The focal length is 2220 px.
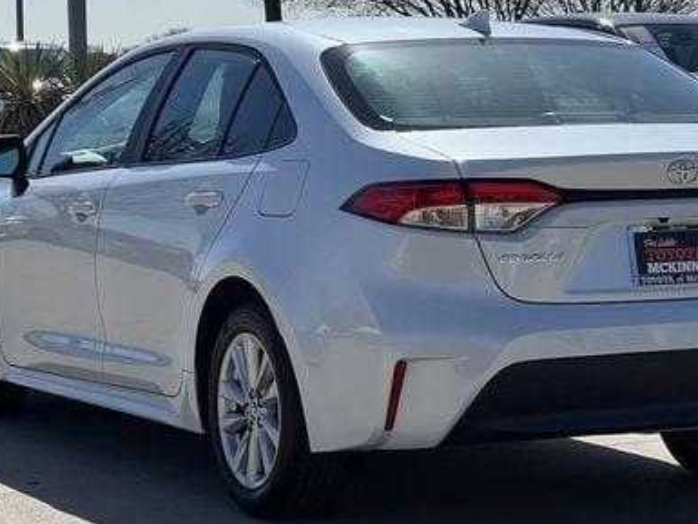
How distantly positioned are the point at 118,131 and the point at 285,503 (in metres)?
2.00

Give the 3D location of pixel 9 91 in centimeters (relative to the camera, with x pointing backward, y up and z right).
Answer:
(-2107, 161, -321)

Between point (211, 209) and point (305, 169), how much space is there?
0.53m

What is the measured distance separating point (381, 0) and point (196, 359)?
171 ft

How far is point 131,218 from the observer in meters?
7.79

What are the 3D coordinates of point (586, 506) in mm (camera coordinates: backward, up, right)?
(-7322, -810, 786)

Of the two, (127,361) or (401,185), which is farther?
(127,361)

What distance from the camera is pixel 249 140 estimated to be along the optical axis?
7348 millimetres

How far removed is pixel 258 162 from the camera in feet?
23.5

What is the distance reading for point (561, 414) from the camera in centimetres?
643

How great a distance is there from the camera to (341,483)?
22.6 feet

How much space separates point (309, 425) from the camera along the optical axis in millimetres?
6641

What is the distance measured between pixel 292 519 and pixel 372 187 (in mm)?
1153

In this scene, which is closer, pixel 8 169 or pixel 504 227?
pixel 504 227

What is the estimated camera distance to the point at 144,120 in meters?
8.10

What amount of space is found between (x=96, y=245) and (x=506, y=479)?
1695 millimetres

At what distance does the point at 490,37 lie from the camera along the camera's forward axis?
25.0ft

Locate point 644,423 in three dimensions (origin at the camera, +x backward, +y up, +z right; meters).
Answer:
(-6.49, -0.47, 0.87)

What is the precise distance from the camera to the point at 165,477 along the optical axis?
792 centimetres

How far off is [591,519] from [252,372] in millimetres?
1192

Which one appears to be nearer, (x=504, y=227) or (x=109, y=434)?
(x=504, y=227)
